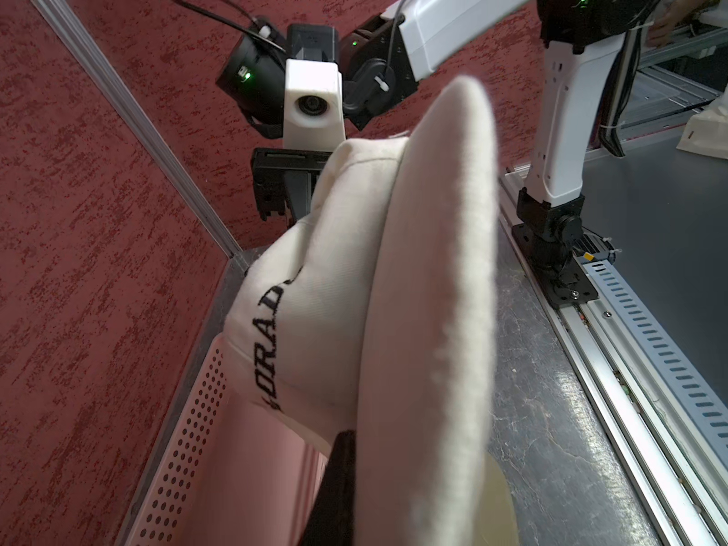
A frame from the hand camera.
[request] Tell me how far into the scene pixel (552, 122) sits, measured from the camera.
A. 390 mm B. 732 mm C. 207 mm
[reply] A. 390 mm
[request] Tell me how far into the scene pixel (241, 69) sits, measured from the camera.
A. 258 mm B. 136 mm
[reply] A. 258 mm
[request] Tell me how far into the scene pixel (220, 180) sits, measured from the camera.
A. 560 mm B. 393 mm C. 799 mm D. 275 mm
[reply] C. 799 mm
[request] Tell me how far into the scene pixel (261, 108) sits, measured from the camera.
A. 142 mm B. 279 mm
[reply] B. 279 mm
